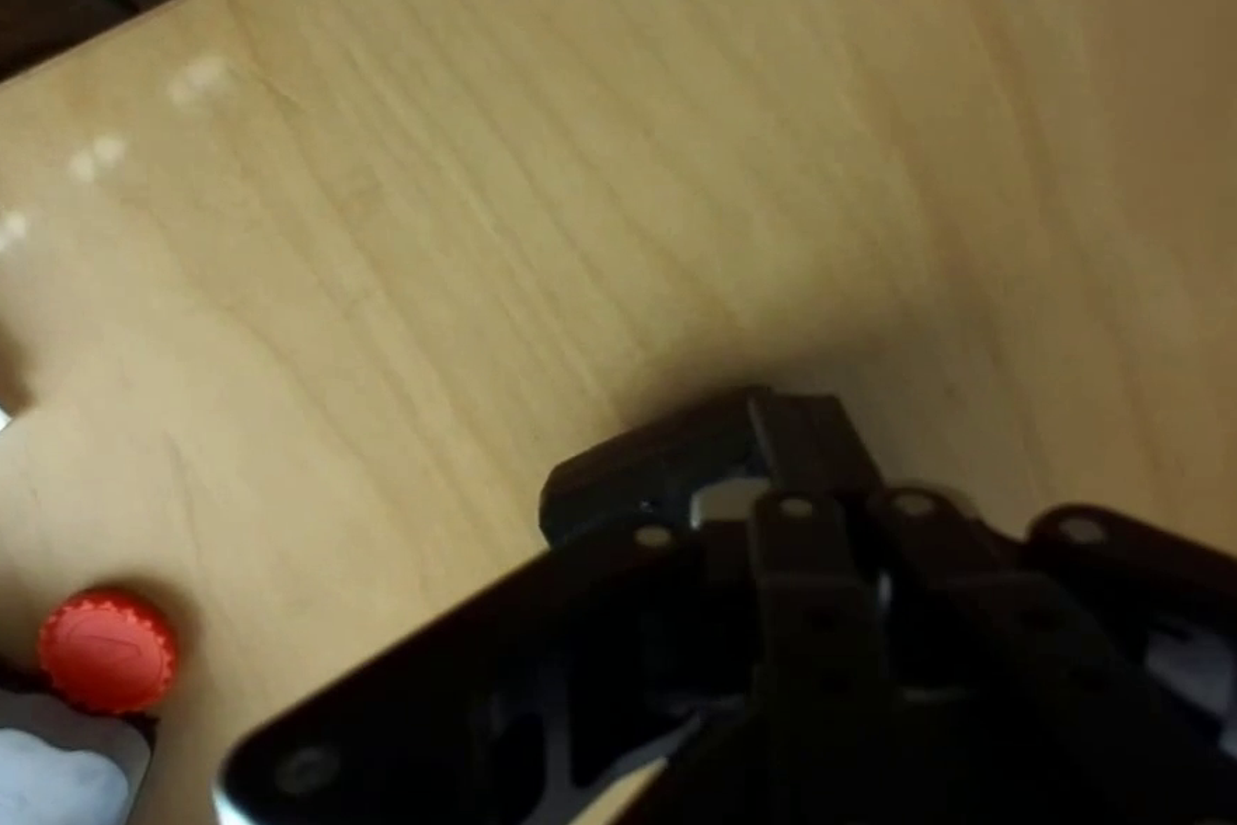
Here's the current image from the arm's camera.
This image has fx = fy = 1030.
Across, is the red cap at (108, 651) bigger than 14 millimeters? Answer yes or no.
yes
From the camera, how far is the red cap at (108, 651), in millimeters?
242 millimeters, roughly.
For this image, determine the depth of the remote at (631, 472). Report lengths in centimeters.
Its depth is about 20.0 centimeters.
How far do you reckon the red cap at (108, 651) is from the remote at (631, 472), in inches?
Roughly 5.4 inches in a straight line.
